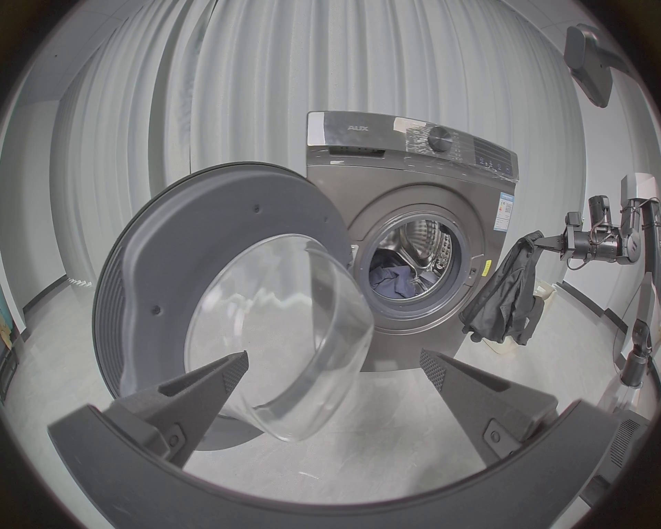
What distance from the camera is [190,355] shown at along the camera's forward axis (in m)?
0.131

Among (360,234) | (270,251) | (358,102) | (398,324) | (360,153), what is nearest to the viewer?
(270,251)

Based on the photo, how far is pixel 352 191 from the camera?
0.381m

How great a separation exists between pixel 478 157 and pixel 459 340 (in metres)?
0.634

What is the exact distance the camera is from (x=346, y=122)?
31.6 centimetres

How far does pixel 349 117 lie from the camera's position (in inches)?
12.36

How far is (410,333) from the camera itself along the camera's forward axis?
0.548 m

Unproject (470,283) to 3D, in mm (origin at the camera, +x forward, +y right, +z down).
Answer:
(474, 445, 61)

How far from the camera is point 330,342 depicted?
1.167 feet

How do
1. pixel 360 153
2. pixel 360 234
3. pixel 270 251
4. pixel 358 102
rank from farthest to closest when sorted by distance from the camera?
pixel 358 102 > pixel 360 234 > pixel 360 153 > pixel 270 251

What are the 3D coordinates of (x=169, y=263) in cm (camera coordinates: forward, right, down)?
(10.8, -12.3, 0.0)

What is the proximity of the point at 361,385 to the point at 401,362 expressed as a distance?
180 mm

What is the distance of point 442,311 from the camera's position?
1.706ft

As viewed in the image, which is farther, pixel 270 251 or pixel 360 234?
pixel 360 234

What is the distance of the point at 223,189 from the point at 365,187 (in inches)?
12.38

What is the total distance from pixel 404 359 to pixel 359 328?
1.454ft

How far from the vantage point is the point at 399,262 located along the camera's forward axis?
0.770 m

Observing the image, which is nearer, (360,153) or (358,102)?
(360,153)

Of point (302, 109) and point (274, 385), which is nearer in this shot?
point (274, 385)

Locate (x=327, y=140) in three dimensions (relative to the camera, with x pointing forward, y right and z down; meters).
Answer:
(0.326, -0.006, -0.257)

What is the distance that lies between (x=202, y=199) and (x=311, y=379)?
36.1 centimetres

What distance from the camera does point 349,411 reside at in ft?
1.657

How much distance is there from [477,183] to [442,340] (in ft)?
1.769
